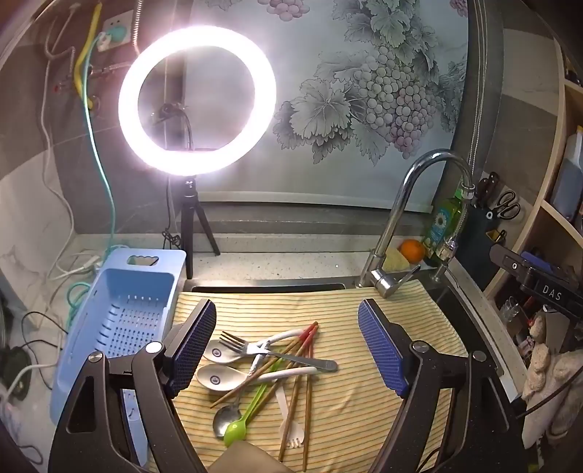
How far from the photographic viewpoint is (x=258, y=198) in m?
0.543

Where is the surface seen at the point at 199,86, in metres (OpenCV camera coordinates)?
(-0.183, -0.323, 0.356)

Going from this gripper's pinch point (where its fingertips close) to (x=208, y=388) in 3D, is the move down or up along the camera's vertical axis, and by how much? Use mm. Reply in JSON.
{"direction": "down", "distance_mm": 158}

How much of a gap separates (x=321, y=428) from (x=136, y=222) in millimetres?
571

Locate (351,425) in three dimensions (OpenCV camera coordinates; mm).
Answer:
(87, 250, 219)

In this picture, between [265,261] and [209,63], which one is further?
[265,261]

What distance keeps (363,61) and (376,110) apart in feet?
0.427

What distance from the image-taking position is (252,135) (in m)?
0.340

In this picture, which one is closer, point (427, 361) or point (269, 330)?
point (427, 361)

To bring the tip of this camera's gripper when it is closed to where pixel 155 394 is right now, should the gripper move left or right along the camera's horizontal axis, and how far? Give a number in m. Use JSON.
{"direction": "left", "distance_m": 0.041}

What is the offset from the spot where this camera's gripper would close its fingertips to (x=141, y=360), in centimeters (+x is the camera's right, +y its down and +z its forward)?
(-5.3, 0.9, -6.9)

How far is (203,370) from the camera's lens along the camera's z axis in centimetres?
25.6

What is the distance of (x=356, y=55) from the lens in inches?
14.05

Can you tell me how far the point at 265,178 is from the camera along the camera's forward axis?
51.6 centimetres

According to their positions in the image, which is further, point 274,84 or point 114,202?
point 114,202

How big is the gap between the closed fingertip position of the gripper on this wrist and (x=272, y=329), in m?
0.243

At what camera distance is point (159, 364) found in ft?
0.211

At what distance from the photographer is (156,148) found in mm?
299

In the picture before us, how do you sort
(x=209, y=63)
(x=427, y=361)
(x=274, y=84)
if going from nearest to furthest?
(x=427, y=361) < (x=274, y=84) < (x=209, y=63)

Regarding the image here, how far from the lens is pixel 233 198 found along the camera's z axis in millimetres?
530

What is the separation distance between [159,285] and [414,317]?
498 mm

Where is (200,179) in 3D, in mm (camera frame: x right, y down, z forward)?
(-204, -149, 487)

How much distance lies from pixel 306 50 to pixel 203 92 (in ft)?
0.769

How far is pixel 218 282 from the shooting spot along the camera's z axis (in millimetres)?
462

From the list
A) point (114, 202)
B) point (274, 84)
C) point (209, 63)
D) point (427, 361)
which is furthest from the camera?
point (114, 202)

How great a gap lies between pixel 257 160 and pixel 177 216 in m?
0.229

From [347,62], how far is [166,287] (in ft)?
1.979
